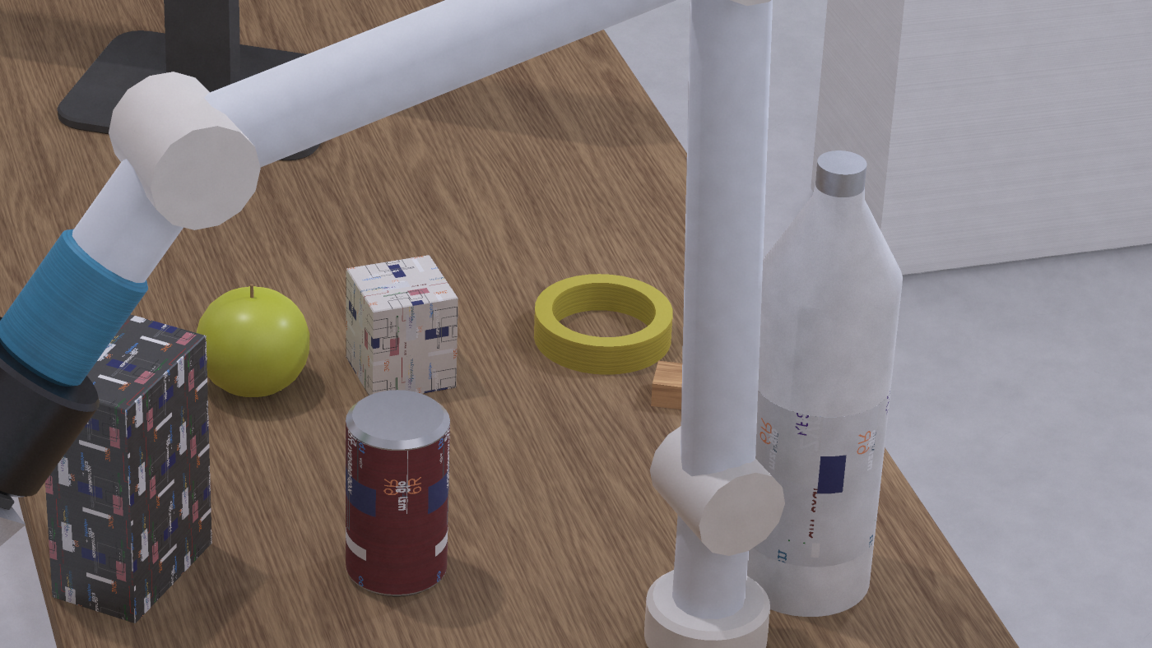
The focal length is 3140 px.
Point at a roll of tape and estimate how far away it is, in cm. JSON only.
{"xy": [603, 349], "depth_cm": 225.4}
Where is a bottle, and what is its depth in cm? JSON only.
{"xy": [825, 393], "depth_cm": 193.8}
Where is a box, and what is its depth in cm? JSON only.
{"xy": [135, 475], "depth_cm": 194.3}
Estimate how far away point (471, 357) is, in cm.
227.8
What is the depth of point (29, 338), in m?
1.64
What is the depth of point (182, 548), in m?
2.03
